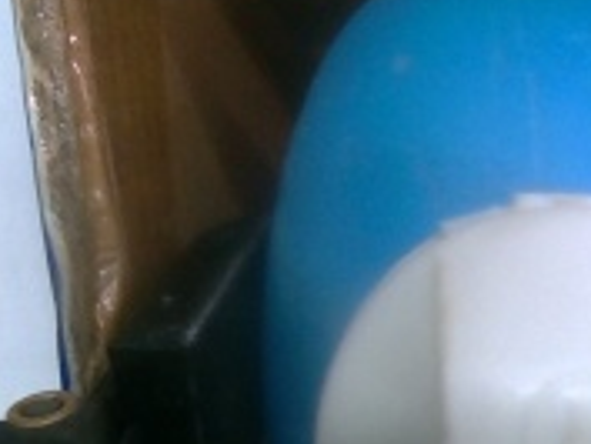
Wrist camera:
I need to know which is nearer the camera, the spot at pixel (x=151, y=442) or the spot at pixel (x=128, y=15).
1. the spot at pixel (x=151, y=442)
2. the spot at pixel (x=128, y=15)
Answer: 1
Is the spot at pixel (x=31, y=75) or is the spot at pixel (x=429, y=408) the farther one from the camera?
1. the spot at pixel (x=31, y=75)
2. the spot at pixel (x=429, y=408)
Answer: 1
Distance, the spot at pixel (x=151, y=442) to the spot at pixel (x=41, y=81)?
1. 3.8 cm
2. 2.7 cm
Answer: 1
What's the camera depth reading for the spot at pixel (x=41, y=81)?
1. 8.0 cm
2. 14.2 cm
Answer: 1
Give me the depth of the spot at pixel (x=135, y=438).
1. 4.7 cm
2. 10.5 cm
3. 7.1 cm
Answer: 3
